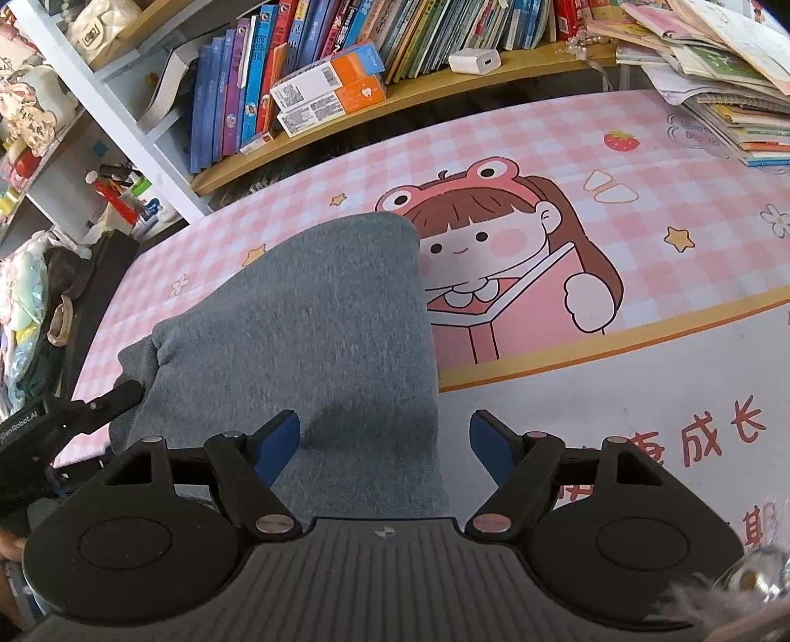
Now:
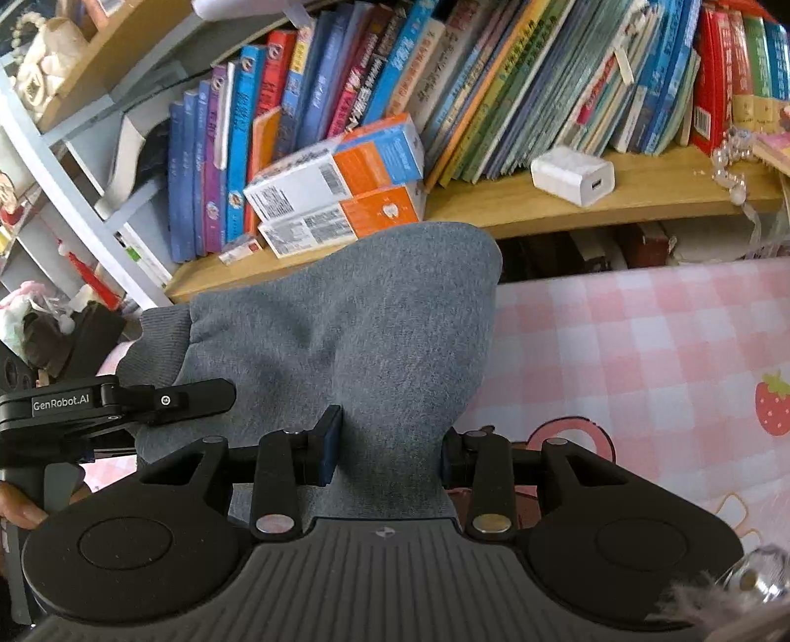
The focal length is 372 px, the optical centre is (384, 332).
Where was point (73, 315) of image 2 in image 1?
[89, 246]
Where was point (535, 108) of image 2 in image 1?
[448, 29]
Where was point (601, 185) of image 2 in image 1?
[491, 62]
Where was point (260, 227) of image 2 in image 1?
[279, 116]
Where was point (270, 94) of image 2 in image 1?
[280, 34]
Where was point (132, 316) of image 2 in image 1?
[146, 238]
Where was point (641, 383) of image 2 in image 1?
[527, 141]
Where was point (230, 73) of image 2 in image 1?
[253, 22]
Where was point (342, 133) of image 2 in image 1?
[330, 54]
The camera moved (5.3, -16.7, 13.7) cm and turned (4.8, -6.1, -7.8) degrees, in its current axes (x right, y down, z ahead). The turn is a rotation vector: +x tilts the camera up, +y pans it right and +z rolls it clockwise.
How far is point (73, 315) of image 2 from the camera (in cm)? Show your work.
Same point in image 1: (89, 246)
Lens distortion: too large to triangulate
Depth ~ 48.8 cm
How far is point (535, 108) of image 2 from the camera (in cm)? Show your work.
Same point in image 1: (448, 29)
Lens distortion: too large to triangulate
Depth ~ 22.7 cm
